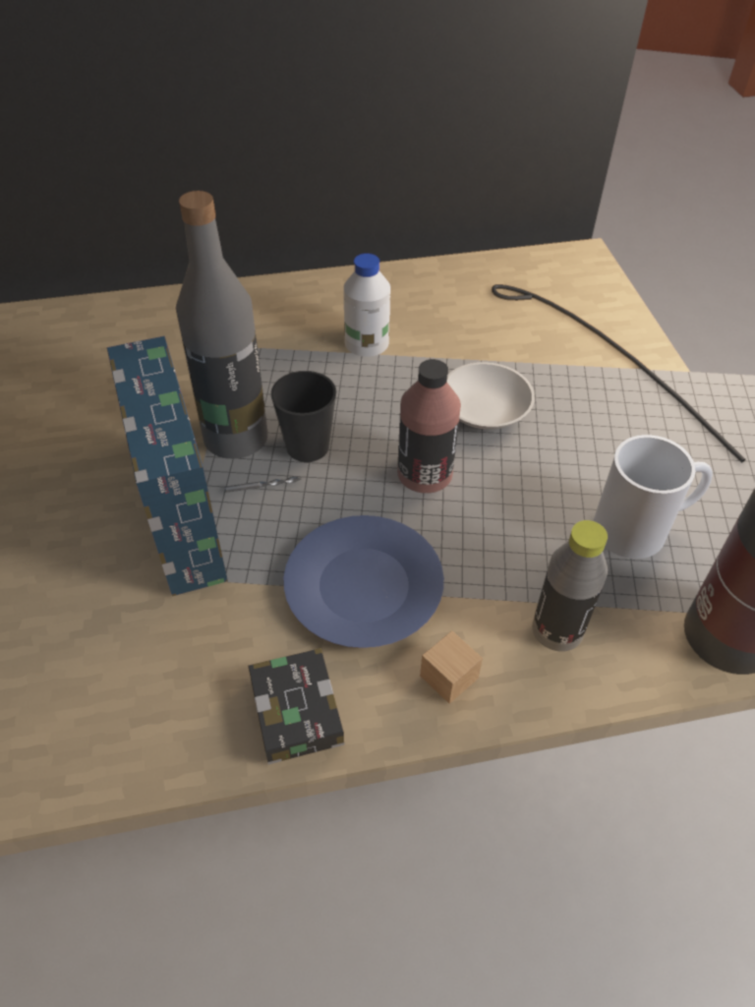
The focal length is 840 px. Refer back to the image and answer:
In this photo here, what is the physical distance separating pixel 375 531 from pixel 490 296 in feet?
1.49

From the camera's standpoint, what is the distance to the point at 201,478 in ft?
2.39

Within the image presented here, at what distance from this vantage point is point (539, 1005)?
3.797ft

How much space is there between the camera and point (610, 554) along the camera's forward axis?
878 mm

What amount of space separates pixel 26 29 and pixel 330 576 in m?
0.71

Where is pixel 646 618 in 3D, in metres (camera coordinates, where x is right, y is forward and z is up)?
(0.266, 0.829, -0.113)

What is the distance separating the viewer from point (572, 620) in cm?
76.0

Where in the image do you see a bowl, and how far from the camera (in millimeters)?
[491,394], 1029 millimeters

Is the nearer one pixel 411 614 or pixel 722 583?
pixel 722 583

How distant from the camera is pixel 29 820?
27.35 inches

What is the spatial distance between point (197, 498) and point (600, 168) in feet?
2.76

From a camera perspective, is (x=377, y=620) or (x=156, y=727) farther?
(x=377, y=620)

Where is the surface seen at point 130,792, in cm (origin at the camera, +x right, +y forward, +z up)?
(-21.0, 71.1, -24.5)

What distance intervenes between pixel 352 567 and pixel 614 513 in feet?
0.89

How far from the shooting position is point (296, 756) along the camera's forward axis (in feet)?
2.40

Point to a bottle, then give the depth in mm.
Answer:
[571, 588], 725 mm

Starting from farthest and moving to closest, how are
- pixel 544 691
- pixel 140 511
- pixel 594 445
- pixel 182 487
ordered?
1. pixel 594 445
2. pixel 140 511
3. pixel 544 691
4. pixel 182 487

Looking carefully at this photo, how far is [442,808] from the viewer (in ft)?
4.37

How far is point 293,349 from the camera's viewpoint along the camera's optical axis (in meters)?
1.09
